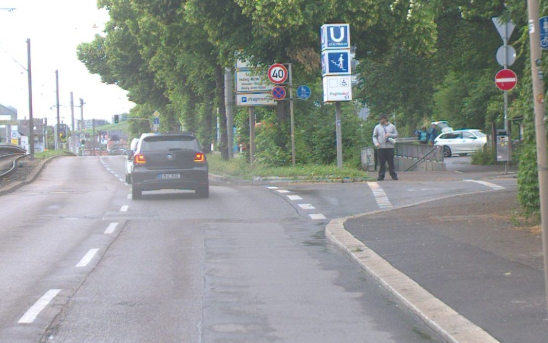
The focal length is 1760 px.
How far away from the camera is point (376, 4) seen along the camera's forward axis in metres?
52.9

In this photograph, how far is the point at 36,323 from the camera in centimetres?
1459

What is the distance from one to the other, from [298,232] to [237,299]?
9970 mm

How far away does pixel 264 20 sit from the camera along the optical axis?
55.6m

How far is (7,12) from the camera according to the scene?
62.9 m

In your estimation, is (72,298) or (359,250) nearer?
(72,298)

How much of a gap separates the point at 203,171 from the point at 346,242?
1269 centimetres

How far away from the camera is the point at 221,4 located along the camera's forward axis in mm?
55545

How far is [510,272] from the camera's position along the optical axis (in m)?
17.2

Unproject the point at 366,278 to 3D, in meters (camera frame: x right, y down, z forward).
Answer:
(0.98, 1.13, 18.67)

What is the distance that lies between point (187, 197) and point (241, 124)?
39895 millimetres

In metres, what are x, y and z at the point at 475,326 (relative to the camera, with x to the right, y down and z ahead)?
(1.54, 1.18, 13.50)

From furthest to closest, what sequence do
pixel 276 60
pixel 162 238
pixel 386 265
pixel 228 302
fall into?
1. pixel 276 60
2. pixel 162 238
3. pixel 386 265
4. pixel 228 302

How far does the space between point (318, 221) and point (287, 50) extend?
1050 inches

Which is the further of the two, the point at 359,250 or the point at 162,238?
the point at 162,238

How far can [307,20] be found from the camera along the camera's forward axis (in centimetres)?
5168

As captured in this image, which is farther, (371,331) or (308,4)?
(308,4)

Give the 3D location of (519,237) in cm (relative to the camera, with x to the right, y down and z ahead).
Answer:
(305, 81, 2192)

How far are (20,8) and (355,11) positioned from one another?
49.9 ft

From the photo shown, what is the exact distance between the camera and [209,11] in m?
63.3

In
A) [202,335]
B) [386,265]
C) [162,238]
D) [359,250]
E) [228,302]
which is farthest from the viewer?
[162,238]

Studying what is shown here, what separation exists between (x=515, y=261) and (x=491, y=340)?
631 cm

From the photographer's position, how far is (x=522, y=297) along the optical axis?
1490 cm
